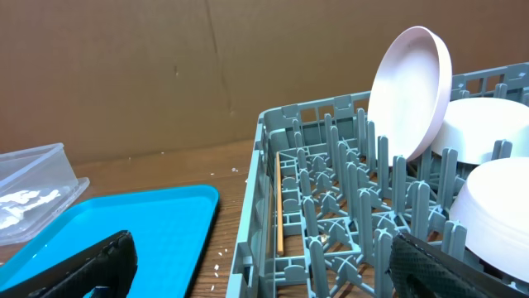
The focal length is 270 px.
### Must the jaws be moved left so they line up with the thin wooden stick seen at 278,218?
no

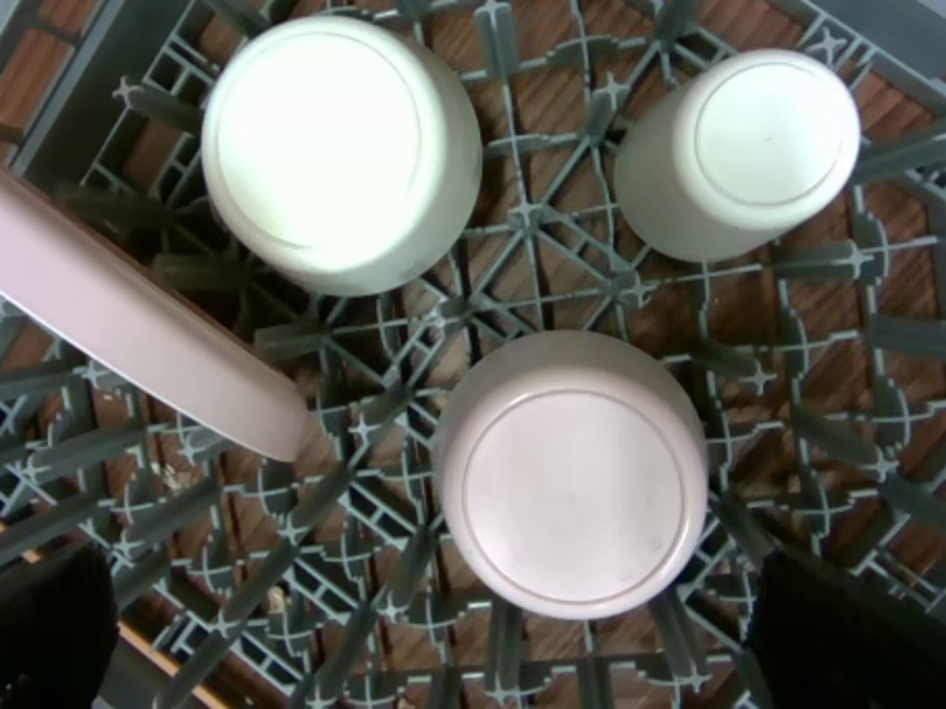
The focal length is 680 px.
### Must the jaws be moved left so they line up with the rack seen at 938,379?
no

